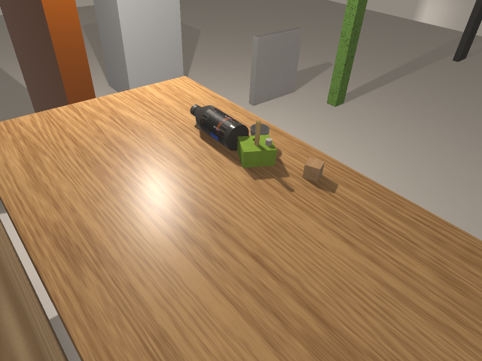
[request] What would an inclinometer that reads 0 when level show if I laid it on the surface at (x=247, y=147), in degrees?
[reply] 1
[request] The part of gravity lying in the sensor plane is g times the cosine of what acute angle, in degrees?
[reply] 37
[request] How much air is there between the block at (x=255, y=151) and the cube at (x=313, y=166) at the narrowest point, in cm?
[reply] 7.1
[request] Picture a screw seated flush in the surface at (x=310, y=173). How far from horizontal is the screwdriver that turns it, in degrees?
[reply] 0
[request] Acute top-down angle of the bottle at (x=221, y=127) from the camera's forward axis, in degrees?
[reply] 42
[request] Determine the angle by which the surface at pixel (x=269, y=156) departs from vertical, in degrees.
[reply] 0
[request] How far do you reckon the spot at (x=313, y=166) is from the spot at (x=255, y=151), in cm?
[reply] 13.0
